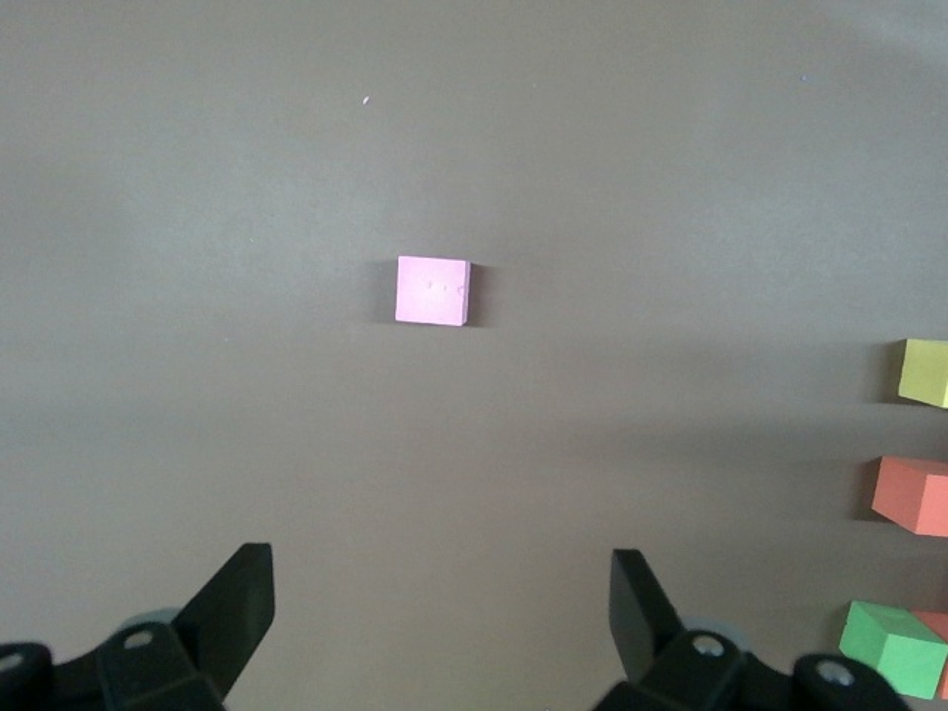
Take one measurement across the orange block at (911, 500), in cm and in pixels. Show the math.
Physical span ≈ 6.9 cm
Edges: (909, 529), (915, 459)
Span in pixels = √((915 − 909)² + (529 − 459)²) = 70 px
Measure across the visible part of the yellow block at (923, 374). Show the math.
Physical span ≈ 5.9 cm
Edges: (923, 341), (923, 402)
Span in pixels = 402 − 341 = 61 px
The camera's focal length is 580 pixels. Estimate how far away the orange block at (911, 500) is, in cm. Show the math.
Depth = focal length × physical span ÷ span in pixels = 580 × 6.9 ÷ 70 = 57.2 cm
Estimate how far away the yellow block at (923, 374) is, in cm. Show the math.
Depth = focal length × physical span ÷ span in pixels = 580 × 5.9 ÷ 61 = 56.1 cm
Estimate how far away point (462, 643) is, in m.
0.637
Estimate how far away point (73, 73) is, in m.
0.568
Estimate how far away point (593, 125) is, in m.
0.560
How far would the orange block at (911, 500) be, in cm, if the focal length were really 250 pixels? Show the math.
Depth = focal length × physical span ÷ span in pixels = 250 × 6.9 ÷ 70 = 24.6 cm
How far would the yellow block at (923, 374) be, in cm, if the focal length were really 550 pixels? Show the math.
Depth = focal length × physical span ÷ span in pixels = 550 × 5.9 ÷ 61 = 53.2 cm
